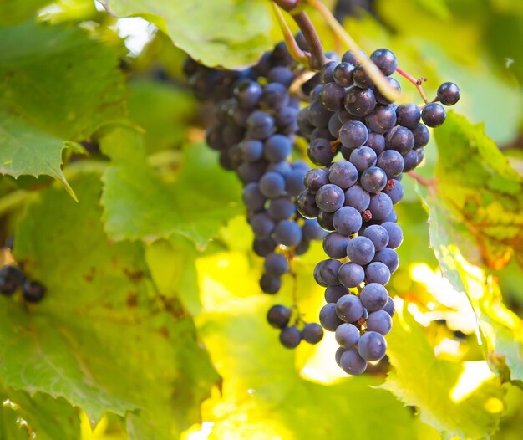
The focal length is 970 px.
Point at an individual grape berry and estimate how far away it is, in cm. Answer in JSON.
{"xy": [381, 119], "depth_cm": 44.7}
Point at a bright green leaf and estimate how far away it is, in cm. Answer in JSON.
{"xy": [98, 322], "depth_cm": 56.7}
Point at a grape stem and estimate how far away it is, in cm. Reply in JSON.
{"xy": [414, 83], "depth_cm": 45.9}
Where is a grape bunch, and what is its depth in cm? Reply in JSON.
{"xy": [362, 194], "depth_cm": 44.0}
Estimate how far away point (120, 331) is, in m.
0.561
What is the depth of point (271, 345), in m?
0.616
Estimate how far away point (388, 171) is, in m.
0.446
